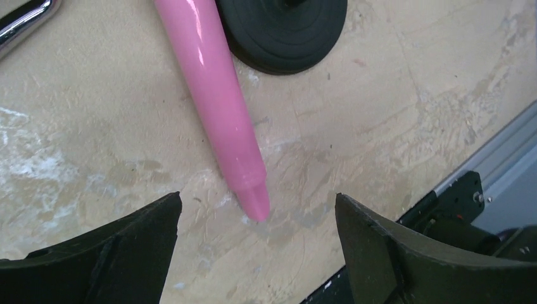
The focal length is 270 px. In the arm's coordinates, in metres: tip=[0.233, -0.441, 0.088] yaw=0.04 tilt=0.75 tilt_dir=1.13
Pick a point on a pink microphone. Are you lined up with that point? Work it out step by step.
Pink microphone: pixel (189, 16)
Spot straight below the gripper: (232, 175)
Error right in the image ≈ -0.027 m
Error up in the image ≈ 0.099 m
Image right, in the arm's axes = (cos(yaw), sin(yaw)) = (cos(0.04), sin(0.04)) = (0.999, 0.040)
Image up, in the arm's axes = (-sin(yaw), cos(yaw)) = (-0.040, 0.999)
Move = error right × image right + error up × image up = -0.027 × (0.999, 0.040) + 0.099 × (-0.040, 0.999) = (-0.031, 0.098) m
Target = tip + move = (0.233, -0.441) + (-0.031, 0.098) = (0.202, -0.343) m
Distance to move = √((-0.031)² + 0.098²) = 0.103 m
Lined up (within 0.02 m)? 0.103 ≥ 0.02, so no
